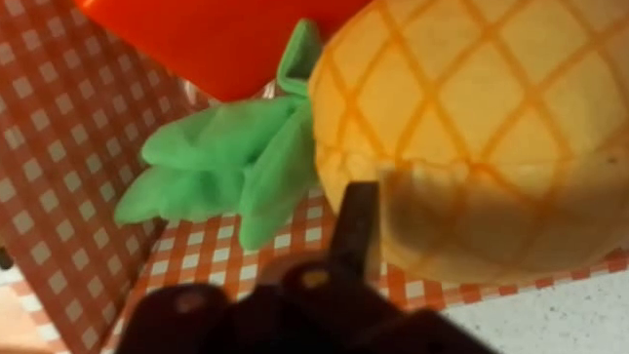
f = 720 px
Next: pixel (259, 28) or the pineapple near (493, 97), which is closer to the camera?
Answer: the pineapple near (493, 97)
